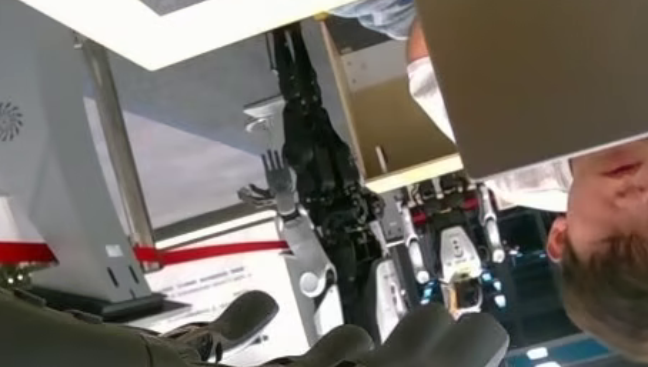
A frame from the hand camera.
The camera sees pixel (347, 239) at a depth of 217 cm.
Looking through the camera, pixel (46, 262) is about 140 cm away.
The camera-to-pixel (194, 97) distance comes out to 340 cm.
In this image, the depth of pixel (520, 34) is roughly 39 cm.
